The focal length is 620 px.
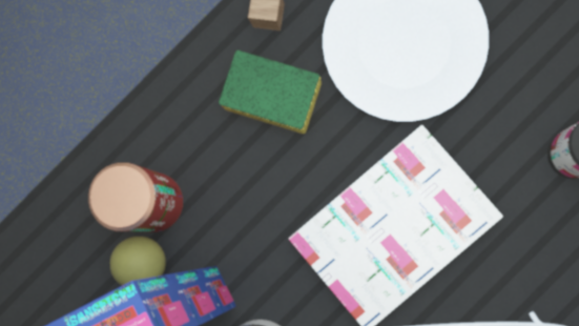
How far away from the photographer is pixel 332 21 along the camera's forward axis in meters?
0.77

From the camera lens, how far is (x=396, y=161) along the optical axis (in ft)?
2.37

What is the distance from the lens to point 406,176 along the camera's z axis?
2.360 feet

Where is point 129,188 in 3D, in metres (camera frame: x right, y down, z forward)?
(-0.171, 0.028, 0.671)

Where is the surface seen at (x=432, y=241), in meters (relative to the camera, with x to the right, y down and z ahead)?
(0.166, 0.091, 0.706)

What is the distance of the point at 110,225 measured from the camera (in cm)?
66.9

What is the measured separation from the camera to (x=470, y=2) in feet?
2.45

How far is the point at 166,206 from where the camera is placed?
0.71m

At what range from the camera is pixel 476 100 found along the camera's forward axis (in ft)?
2.45

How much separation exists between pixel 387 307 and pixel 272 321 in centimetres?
14.2

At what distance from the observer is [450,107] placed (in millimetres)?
749

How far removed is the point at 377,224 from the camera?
71.6 cm

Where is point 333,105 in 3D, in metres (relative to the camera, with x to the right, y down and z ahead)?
(0.055, -0.071, 0.767)
